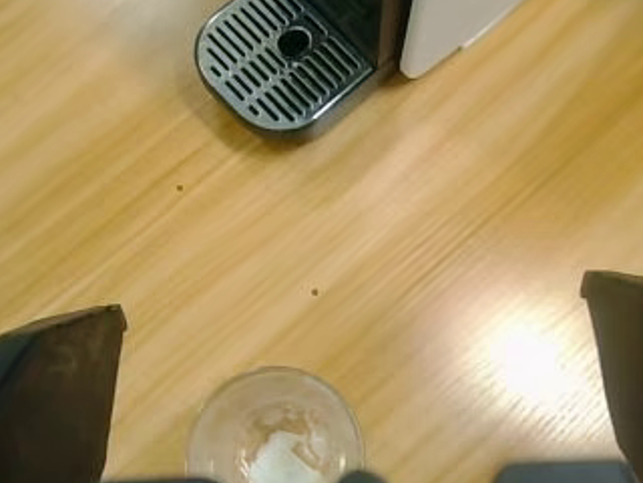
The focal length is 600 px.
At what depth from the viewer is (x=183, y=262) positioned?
340 millimetres

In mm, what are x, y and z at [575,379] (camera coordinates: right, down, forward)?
(141, 75, 318)

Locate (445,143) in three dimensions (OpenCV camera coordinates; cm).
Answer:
(7.4, -5.7, 36.7)

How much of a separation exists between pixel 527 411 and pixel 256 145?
0.709ft

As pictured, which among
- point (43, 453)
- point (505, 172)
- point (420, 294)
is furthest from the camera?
point (505, 172)

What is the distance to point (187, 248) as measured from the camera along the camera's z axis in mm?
343

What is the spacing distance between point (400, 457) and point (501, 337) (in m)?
0.088

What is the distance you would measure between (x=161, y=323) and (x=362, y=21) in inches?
7.51

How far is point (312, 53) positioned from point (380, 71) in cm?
3.9

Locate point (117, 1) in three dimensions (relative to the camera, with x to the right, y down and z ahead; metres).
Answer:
(-0.122, -0.141, 0.396)

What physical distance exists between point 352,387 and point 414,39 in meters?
0.187

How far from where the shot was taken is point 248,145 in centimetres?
36.5

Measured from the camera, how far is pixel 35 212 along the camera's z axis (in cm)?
34.8

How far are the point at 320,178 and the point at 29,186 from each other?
164 mm

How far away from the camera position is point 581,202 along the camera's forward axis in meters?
0.355

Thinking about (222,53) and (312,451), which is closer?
(312,451)

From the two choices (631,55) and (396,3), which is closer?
(396,3)

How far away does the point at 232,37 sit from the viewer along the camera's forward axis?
0.359 m

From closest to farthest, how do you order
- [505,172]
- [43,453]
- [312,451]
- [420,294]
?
[43,453] → [312,451] → [420,294] → [505,172]

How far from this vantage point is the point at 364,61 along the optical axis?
354 mm

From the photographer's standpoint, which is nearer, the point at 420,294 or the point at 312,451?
the point at 312,451

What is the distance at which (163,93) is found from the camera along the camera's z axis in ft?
1.230

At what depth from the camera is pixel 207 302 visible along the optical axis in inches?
13.06
